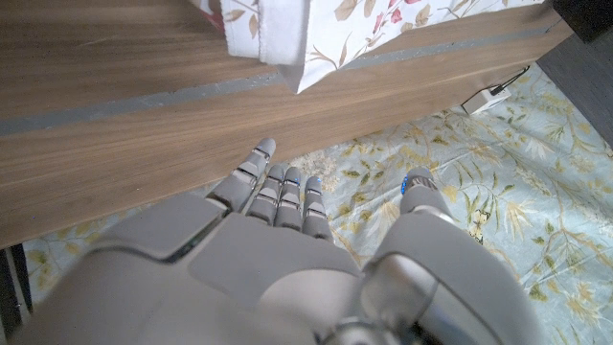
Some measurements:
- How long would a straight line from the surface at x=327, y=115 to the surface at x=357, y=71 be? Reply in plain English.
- The distance separating the surface at x=327, y=115 and the surface at x=357, y=71 is roughly 101 millimetres.
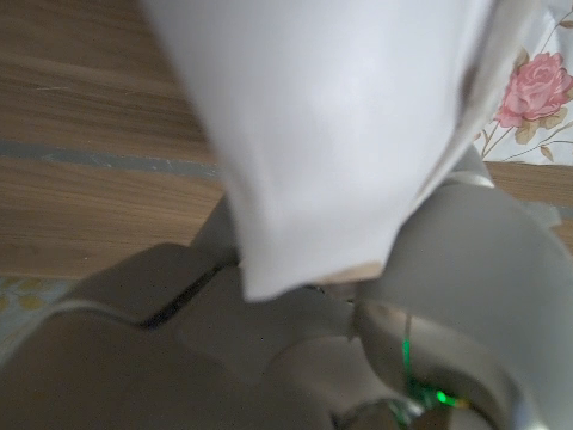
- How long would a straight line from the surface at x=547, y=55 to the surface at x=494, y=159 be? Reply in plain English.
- The distance separating the surface at x=547, y=55 and the surface at x=494, y=159 is roughly 93 millimetres.
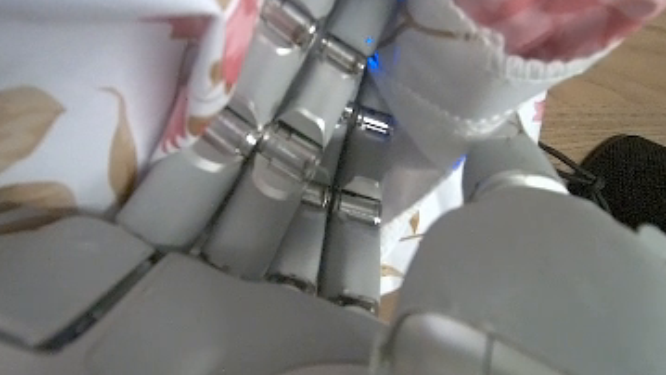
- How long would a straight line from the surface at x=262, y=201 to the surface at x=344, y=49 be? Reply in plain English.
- The distance separating the surface at x=262, y=201 and the surface at x=344, y=49 is roughly 39 millimetres.
